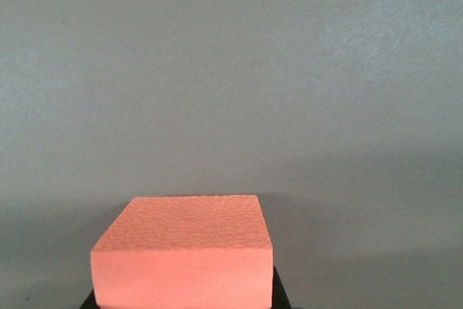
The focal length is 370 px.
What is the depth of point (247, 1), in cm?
18.8
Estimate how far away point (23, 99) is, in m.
0.19
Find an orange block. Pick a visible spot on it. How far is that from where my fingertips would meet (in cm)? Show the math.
Where the fingertips would meet: pixel (191, 280), depth ≈ 16.4 cm
Orange block: pixel (181, 264), depth ≈ 11.3 cm
Ahead = object depth − fingertip depth = 11.3 − 16.4 = -5.1 cm
Right of the fingertips ≈ 0.0 cm
Down from the fingertips ≈ -2.4 cm
Distance = √(ahead² + right² + down²) = √((-5.1)² + 0.0² + (-2.4)²) = 5.6 cm
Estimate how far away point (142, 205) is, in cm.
16.6
